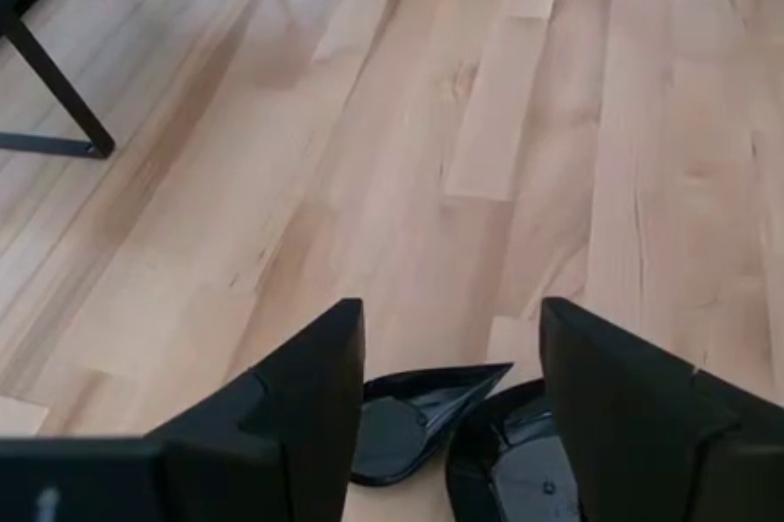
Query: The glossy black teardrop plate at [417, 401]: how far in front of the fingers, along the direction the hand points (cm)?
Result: approx. 14.5 cm
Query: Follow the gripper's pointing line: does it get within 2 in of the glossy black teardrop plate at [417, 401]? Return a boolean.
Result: false
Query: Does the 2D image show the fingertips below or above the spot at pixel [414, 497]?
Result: above
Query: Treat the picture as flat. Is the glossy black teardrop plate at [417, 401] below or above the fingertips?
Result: below
